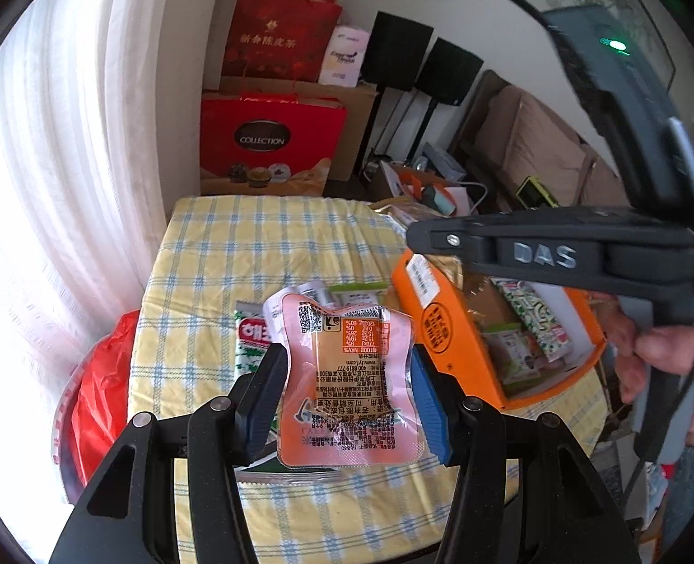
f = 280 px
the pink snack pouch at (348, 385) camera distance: 4.3 in
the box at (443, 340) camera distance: 8.2 in
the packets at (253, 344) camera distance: 7.6 in
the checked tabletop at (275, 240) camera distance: 11.2 in
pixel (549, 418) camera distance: 2.4 in
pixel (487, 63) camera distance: 28.7 in
